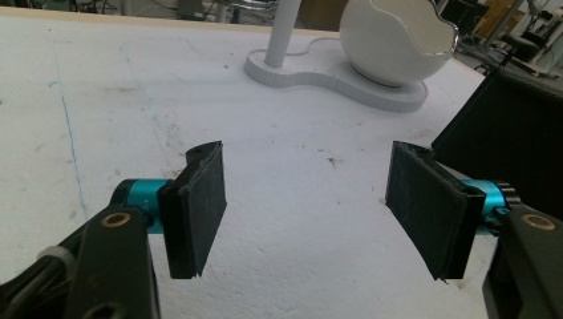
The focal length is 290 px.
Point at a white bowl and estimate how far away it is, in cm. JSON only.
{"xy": [400, 40], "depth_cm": 29.2}
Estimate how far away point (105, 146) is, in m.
0.185
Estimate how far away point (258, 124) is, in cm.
24.6
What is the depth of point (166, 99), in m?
0.238
